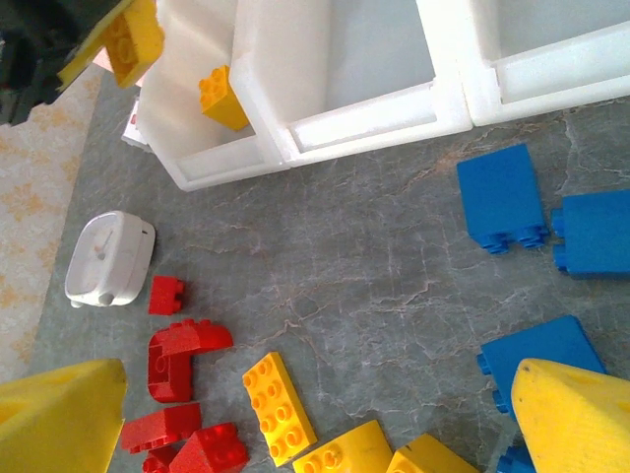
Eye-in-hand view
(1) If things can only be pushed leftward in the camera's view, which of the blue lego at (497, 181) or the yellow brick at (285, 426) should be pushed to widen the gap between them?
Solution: The yellow brick.
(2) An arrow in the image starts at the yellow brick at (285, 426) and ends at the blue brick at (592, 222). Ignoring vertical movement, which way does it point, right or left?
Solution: Right.
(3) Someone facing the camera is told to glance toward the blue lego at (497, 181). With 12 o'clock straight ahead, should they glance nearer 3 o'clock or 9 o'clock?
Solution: 9 o'clock.
